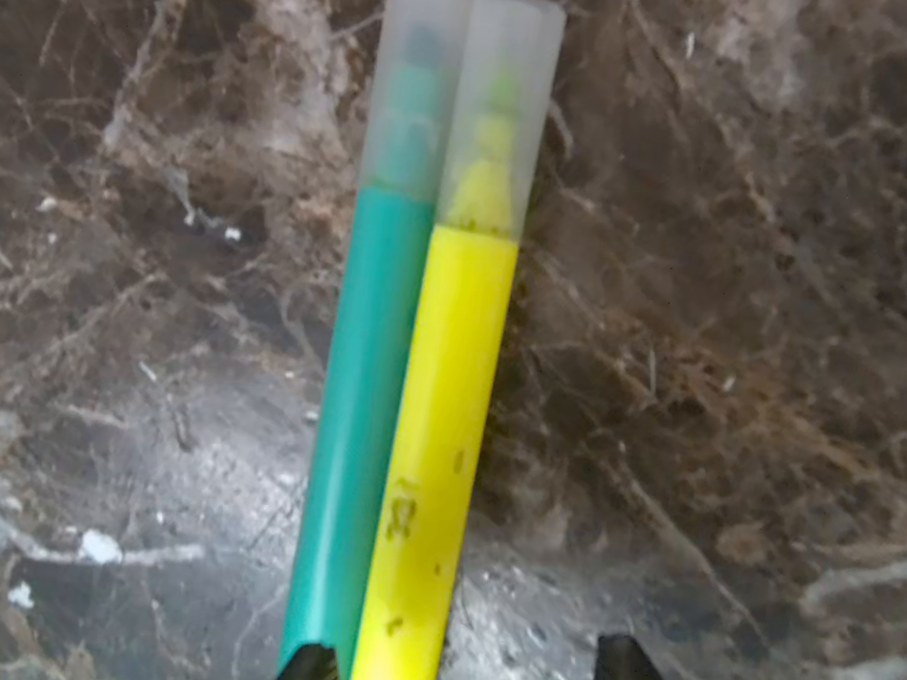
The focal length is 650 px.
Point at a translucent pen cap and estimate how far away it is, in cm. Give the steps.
Pixel: (515, 24)
Edges: (454, 103), (544, 121)
Apparent size = sqrt((544 - 454)**2 + (121 - 103)**2) = 92 px
Real size ~ 1.5 cm
Depth = focal length * real size / apparent size = 650 * 1.5 / 92 = 10.6 cm
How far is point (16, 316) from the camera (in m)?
0.134
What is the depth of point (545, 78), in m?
0.105
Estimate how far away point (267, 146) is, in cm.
12.3
